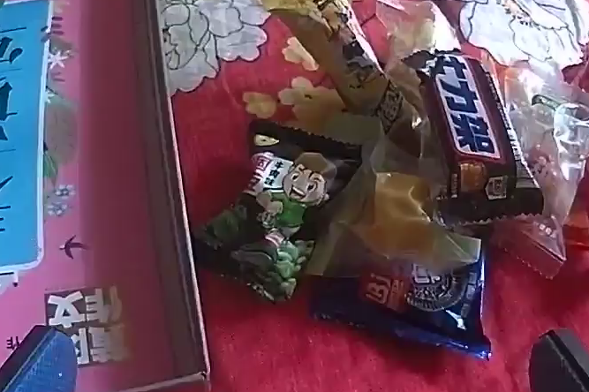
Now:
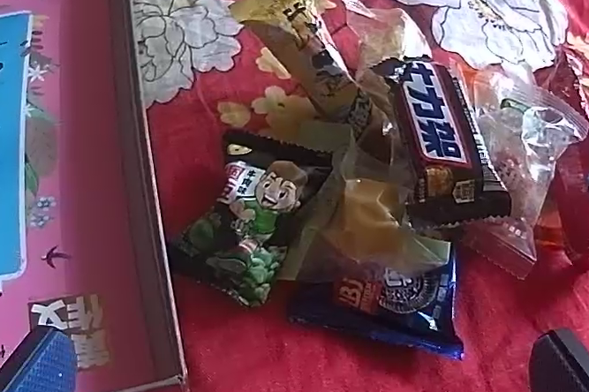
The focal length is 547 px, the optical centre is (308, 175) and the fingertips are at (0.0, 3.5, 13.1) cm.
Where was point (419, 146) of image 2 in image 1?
[452, 140]
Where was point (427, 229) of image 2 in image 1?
[457, 226]
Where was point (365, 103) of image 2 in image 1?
[395, 96]
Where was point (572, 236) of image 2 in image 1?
out of view
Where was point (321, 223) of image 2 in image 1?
[350, 218]
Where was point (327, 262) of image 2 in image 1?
[354, 257]
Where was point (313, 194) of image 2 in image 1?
[341, 187]
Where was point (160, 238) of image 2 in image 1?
[184, 230]
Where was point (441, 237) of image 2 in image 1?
[471, 233]
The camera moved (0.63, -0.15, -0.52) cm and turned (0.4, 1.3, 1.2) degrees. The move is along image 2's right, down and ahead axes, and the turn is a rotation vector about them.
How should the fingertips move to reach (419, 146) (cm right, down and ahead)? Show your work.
Same point in image 1: (452, 140)
Lens distortion: too large to triangulate
Depth by eye ≈ 19.9 cm
Right of the camera = (x - centre x) · depth / focal length = (419 - 308) · 19.9 / 547 = 4.0 cm
Down from the camera = (y - centre y) · depth / focal length = (146 - 175) · 19.9 / 547 = -1.1 cm
From the fingertips = (right, down, depth) - fingertips = (4.0, -1.1, 19.9) - (0.0, 3.5, 13.1) = (4.0, -4.6, 6.8) cm
Between the fingers? no
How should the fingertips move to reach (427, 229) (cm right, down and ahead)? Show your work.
Same point in image 1: (457, 226)
Lens distortion: too large to triangulate
Depth by eye ≈ 19.9 cm
Right of the camera = (x - centre x) · depth / focal length = (427 - 308) · 19.9 / 547 = 4.3 cm
Down from the camera = (y - centre y) · depth / focal length = (229 - 175) · 19.9 / 547 = 2.0 cm
From the fingertips = (right, down, depth) - fingertips = (4.3, 2.0, 19.9) - (0.0, 3.5, 13.1) = (4.3, -1.5, 6.8) cm
Between the fingers? no
